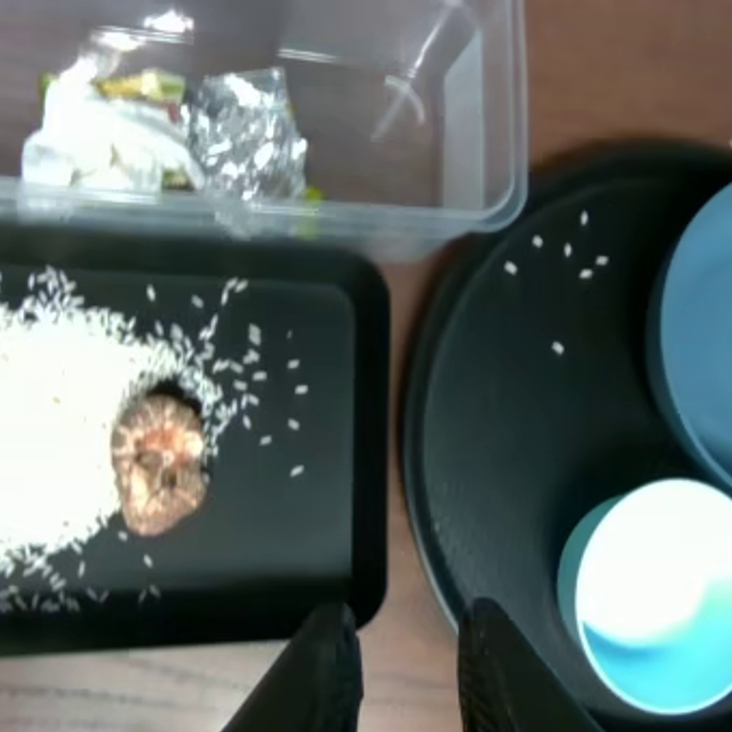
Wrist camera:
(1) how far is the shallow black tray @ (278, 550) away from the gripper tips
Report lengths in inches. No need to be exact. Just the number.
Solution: 11
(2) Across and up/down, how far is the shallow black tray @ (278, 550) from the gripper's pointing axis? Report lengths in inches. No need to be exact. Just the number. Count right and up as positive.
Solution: (-3, -6)
